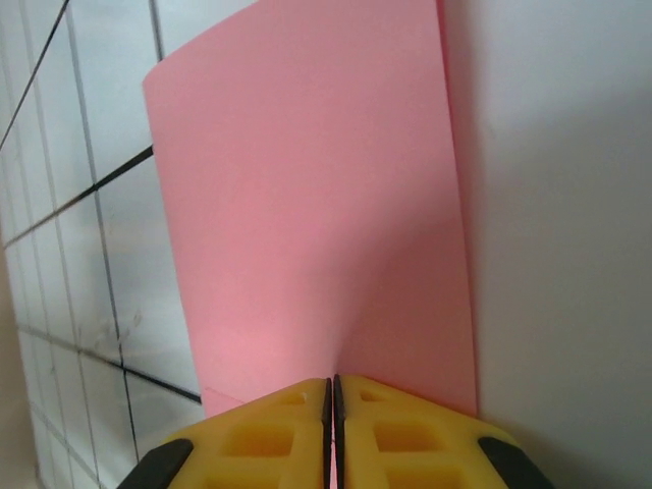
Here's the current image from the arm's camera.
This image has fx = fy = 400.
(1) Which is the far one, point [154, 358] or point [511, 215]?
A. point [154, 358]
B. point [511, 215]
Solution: A
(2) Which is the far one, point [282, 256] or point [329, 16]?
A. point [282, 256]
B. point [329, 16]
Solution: A
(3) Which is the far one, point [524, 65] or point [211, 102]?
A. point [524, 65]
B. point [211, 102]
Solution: B
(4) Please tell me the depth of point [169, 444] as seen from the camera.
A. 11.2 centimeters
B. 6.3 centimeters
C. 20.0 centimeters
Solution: B
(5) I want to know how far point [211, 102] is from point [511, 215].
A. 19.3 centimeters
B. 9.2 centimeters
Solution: B
